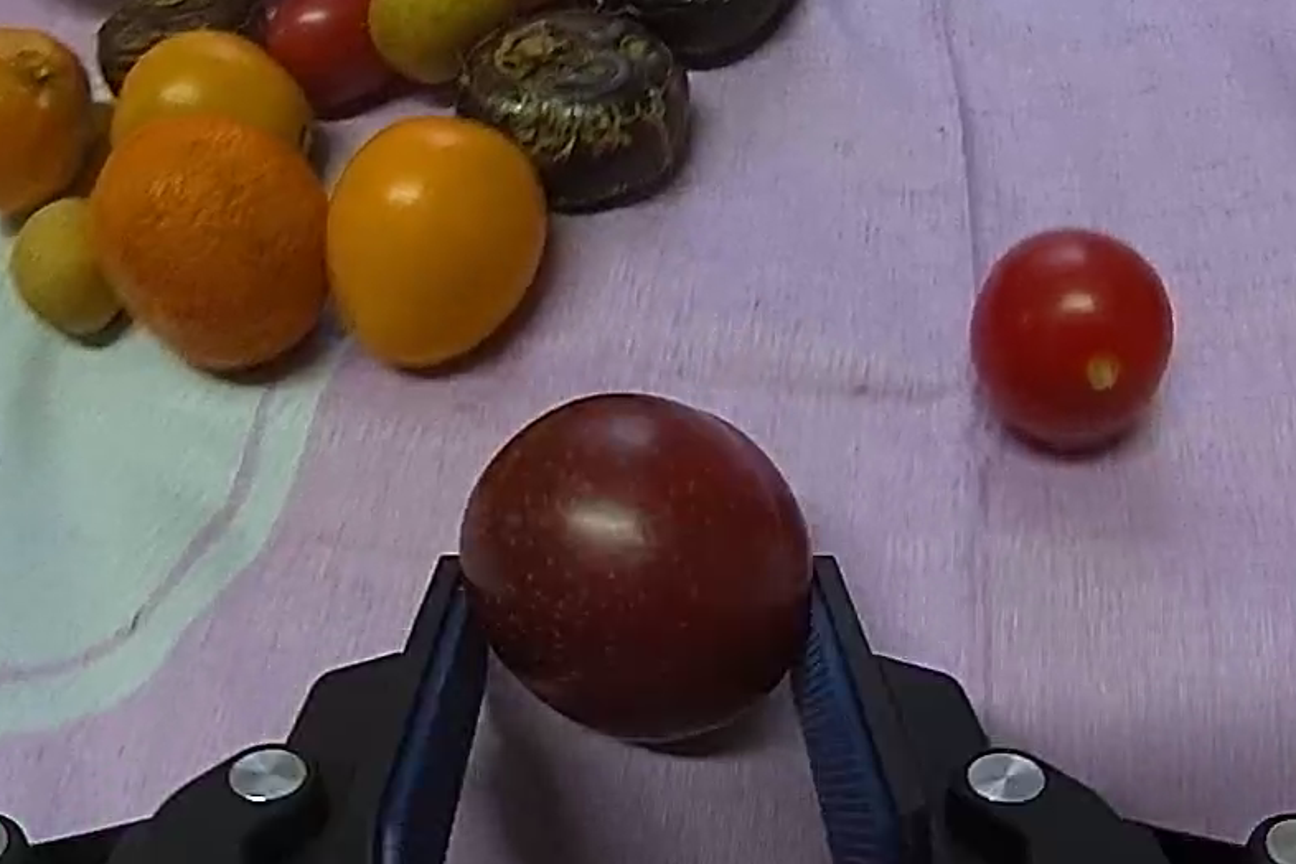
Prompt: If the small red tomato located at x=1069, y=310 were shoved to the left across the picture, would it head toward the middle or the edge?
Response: the middle

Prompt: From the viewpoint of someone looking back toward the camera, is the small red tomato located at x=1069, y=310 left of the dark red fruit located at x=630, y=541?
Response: yes

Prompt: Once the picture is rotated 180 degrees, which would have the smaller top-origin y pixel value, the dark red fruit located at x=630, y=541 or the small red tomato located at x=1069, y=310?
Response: the dark red fruit

